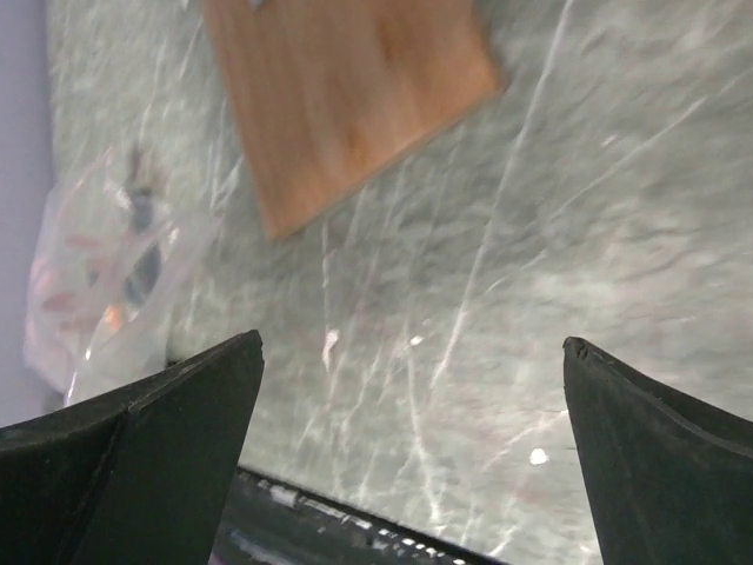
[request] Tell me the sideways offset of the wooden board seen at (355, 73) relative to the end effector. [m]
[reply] 0.045 m to the left
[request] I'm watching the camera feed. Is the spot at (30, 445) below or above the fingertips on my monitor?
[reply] below
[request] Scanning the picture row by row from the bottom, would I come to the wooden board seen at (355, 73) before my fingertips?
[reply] no
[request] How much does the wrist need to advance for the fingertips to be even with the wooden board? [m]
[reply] 0.249 m
